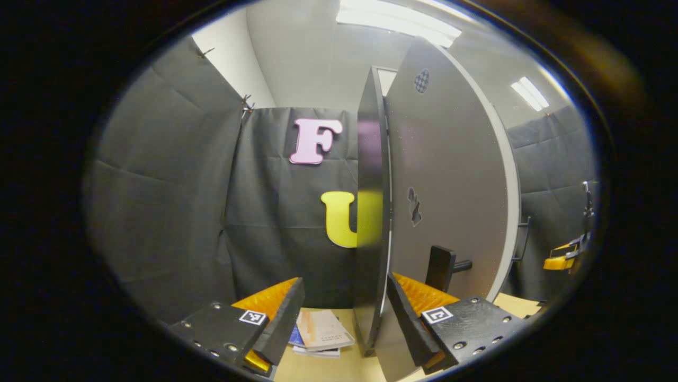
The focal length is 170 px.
How far back is the spot at column 323, row 87 relative to the spot at column 212, row 278, as seen by the camera, in cm?
Answer: 133.6cm
How far is the spot at column 303, row 69 to the spot at column 412, row 170, in cm?
Answer: 211.7cm
Which one is closer up, the spot at column 412, row 170 or the spot at column 426, row 104?
Answer: the spot at column 426, row 104
Which is farther out, the spot at column 303, row 69 or the spot at column 286, row 193?
Answer: the spot at column 303, row 69
Is distance camera to the spot at column 430, row 106 smaller than 8.7cm?
Answer: no
What distance is there between the spot at column 426, row 104 and the spot at column 286, row 193, in cm?
Answer: 73.1cm
